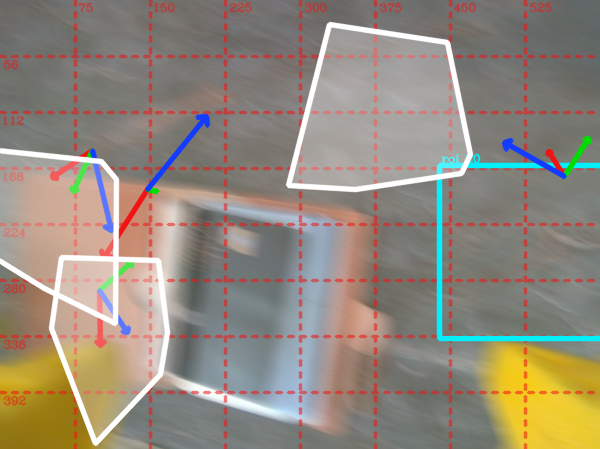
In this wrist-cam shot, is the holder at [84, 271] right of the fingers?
no
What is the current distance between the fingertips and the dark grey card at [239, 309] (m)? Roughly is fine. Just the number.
0.08
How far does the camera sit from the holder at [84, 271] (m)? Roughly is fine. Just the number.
0.18
